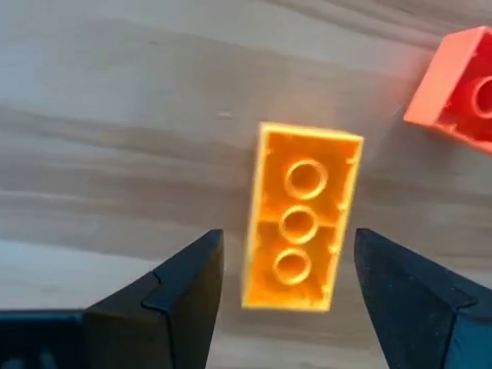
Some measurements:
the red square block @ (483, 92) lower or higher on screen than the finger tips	Higher.
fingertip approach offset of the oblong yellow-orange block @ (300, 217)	1 centimeter.
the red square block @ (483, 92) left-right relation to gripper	Right.
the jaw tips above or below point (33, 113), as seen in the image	Below.
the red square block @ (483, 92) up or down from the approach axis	Move up.
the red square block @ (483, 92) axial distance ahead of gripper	2 centimeters.
